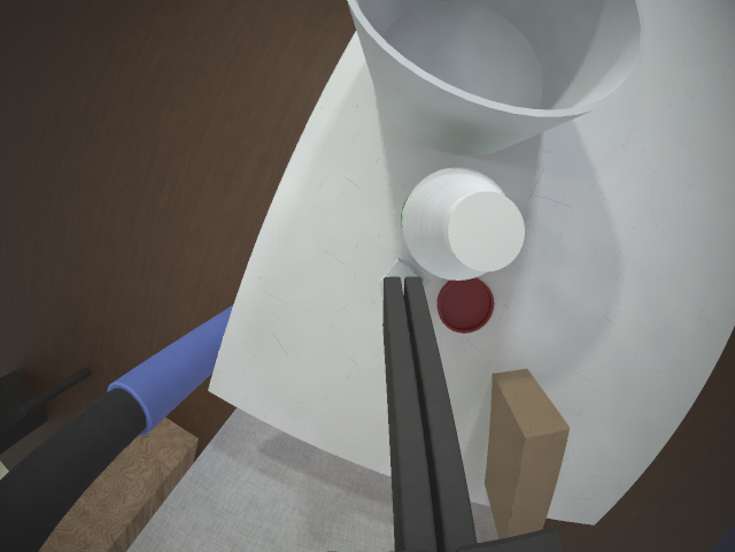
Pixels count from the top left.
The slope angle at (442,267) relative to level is 66°.
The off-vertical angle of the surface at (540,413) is 0°.
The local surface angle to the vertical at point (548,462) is 90°.
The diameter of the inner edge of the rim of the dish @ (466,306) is 2.0 inches.
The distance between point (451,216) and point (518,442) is 8.8 inches.
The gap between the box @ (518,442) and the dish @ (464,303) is 2.3 inches.
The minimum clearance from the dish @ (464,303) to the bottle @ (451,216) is 1.2 inches.
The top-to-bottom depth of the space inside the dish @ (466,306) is 0.3 inches.
